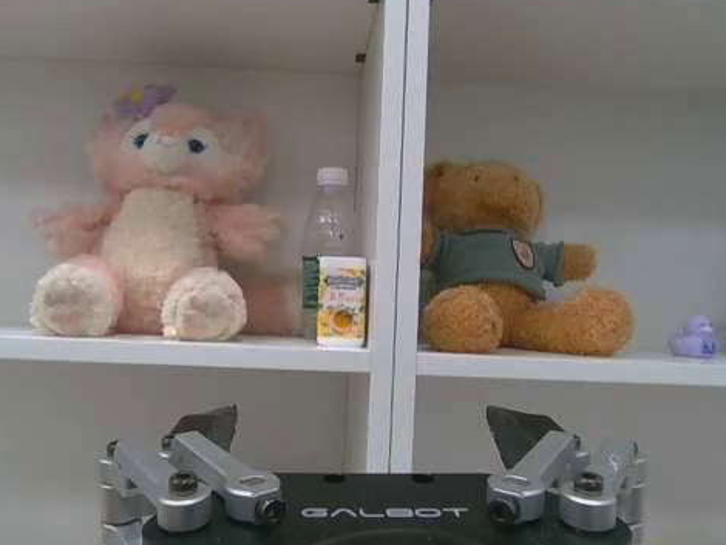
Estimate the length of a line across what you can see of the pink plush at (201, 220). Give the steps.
True size ~ 21.6 cm
Endpoints: (68, 206), (282, 229)
Apparent size = sqrt((282 - 68)**2 + (229 - 206)**2) = 215 px
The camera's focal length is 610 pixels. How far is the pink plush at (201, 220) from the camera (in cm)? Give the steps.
Depth = focal length * true size / apparent size = 610 * 21.6 / 215 = 61.3 cm
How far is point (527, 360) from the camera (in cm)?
50.9
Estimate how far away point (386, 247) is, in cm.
50.6
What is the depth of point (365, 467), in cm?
50.6
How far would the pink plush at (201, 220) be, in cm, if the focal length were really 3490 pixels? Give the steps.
Depth = focal length * true size / apparent size = 3490 * 21.6 / 215 = 350.6 cm
